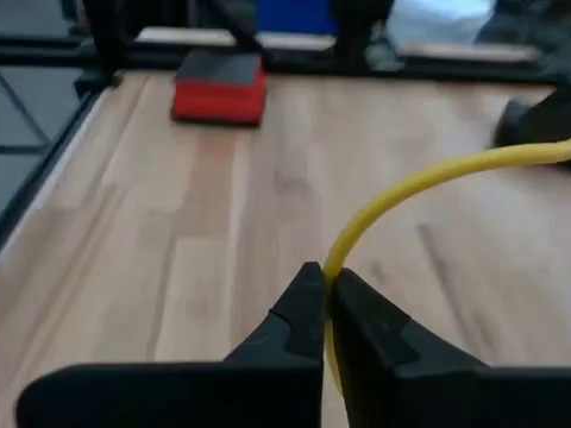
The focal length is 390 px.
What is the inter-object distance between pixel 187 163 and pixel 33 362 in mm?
233

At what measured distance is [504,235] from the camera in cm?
36.4

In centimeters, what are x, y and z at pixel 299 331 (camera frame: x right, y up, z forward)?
(0.2, -2.1, 6.8)

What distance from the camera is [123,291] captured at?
295mm

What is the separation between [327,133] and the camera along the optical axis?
47.9 cm

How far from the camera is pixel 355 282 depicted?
93 millimetres

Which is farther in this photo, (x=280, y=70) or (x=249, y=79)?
(x=280, y=70)

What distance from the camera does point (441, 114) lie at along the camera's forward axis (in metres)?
0.536

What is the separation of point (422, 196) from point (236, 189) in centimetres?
19.4

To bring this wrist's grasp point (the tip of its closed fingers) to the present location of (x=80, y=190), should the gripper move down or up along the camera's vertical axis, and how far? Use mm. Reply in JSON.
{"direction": "up", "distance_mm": 42}

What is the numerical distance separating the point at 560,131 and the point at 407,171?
0.682 feet

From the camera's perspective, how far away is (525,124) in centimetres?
24.6

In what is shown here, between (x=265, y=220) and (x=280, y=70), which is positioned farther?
(x=280, y=70)

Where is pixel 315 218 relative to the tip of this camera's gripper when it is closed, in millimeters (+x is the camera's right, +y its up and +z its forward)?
(16, 15, 258)

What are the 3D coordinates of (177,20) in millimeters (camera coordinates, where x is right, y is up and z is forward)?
(-647, 1162, 2318)

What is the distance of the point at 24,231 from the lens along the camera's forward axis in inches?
13.14

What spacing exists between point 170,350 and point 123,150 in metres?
0.254

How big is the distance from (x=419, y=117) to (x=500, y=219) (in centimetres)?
20.3

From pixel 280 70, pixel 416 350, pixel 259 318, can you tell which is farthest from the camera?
pixel 280 70

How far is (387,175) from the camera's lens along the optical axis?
42.4cm

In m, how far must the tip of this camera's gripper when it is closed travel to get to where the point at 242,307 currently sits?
0.195

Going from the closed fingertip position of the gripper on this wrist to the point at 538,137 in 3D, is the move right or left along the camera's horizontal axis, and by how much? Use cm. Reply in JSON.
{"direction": "right", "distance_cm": 14.9}

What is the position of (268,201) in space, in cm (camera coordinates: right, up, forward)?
(-1.7, 1.2, 38.1)

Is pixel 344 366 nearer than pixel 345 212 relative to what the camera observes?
Yes

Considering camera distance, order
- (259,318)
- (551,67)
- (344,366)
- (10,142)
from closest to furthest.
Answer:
(344,366) < (259,318) < (10,142) < (551,67)

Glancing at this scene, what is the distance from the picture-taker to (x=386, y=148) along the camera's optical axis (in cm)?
46.4

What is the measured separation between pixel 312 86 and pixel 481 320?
407 mm
